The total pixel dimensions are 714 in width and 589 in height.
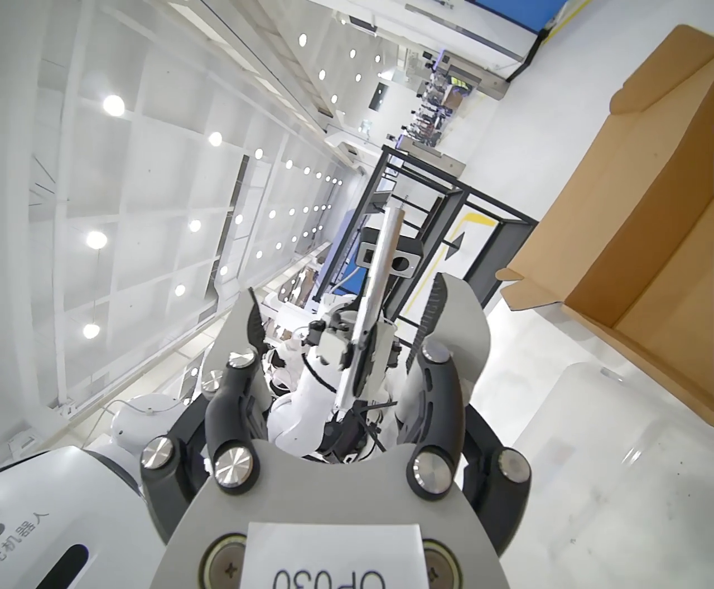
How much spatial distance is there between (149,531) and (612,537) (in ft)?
1.59

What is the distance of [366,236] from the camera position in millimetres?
274

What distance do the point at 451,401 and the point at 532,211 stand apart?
231.1 cm

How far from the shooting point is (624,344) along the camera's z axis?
212 mm

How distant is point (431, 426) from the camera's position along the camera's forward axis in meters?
0.07

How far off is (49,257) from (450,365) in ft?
14.48

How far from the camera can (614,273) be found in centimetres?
27.3

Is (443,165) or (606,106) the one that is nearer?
(606,106)

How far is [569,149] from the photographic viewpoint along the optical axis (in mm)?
1745

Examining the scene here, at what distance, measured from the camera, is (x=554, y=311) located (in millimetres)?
386

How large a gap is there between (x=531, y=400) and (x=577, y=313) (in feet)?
0.51

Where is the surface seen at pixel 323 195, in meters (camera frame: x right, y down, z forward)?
(-0.520, -2.048, 6.170)

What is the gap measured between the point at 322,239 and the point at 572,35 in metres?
4.96

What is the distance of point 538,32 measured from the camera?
2.90m

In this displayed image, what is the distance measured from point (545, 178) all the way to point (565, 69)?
1362 millimetres

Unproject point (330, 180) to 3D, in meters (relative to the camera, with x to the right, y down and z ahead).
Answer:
(-0.360, -2.372, 6.094)

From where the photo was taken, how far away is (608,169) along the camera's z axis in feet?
1.26

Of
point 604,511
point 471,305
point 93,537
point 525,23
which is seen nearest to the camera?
point 471,305

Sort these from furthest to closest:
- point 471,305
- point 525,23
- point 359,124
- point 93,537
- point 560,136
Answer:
point 359,124, point 525,23, point 560,136, point 93,537, point 471,305

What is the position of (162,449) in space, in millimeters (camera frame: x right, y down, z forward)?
(-51, 46, 72)

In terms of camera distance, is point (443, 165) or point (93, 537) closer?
point (93, 537)

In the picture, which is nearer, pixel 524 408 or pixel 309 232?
pixel 524 408

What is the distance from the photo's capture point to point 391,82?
4991 mm
